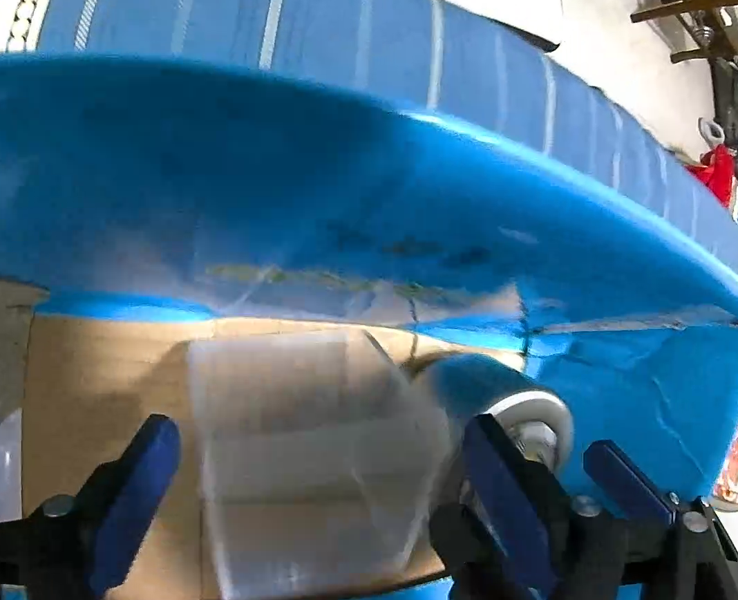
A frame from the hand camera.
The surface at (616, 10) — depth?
It's about 127.0 cm away.

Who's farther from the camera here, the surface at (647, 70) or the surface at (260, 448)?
the surface at (647, 70)

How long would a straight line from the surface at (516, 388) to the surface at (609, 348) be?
They're about 8.3 cm apart.

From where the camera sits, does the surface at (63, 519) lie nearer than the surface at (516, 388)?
Yes.

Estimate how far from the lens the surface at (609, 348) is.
20.9 cm from the camera.

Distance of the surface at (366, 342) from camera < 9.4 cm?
No.

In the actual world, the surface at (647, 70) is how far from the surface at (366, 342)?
Around 206.5 cm.

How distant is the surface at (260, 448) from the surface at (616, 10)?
Roughly 204.6 cm in a straight line.

